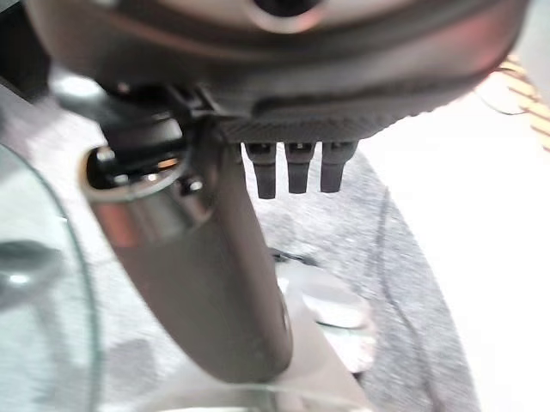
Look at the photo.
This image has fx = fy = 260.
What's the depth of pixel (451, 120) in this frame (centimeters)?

66.1

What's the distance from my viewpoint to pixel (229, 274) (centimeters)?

7.8

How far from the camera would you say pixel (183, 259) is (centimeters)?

6.8

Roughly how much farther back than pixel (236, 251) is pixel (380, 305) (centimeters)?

49.0

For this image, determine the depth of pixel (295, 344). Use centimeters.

16.0

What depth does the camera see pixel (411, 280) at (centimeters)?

58.0

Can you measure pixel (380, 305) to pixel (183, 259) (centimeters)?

59.2

